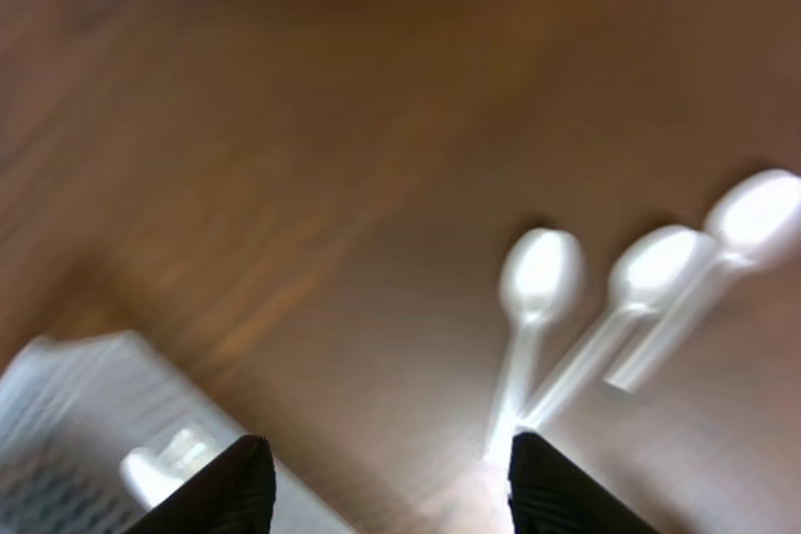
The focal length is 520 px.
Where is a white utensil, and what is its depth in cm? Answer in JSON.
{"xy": [665, 255], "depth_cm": 33.7}
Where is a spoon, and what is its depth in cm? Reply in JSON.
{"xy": [765, 215], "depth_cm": 32.7}
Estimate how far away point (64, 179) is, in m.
0.38
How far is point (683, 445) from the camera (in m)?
0.35
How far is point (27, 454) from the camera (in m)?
0.37
